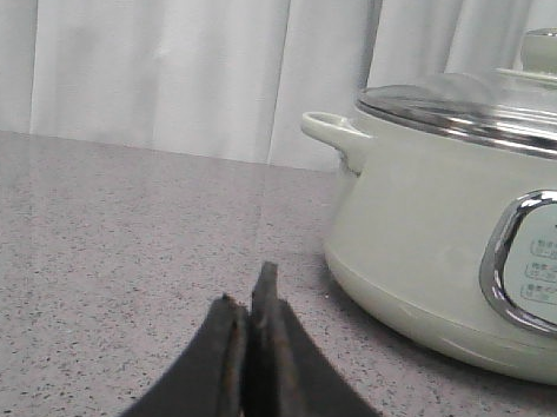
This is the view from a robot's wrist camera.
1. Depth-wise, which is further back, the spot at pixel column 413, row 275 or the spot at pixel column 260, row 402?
spot at pixel column 413, row 275
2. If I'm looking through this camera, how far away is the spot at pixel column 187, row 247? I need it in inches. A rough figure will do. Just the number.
18
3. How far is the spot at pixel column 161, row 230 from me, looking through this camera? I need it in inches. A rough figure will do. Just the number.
19
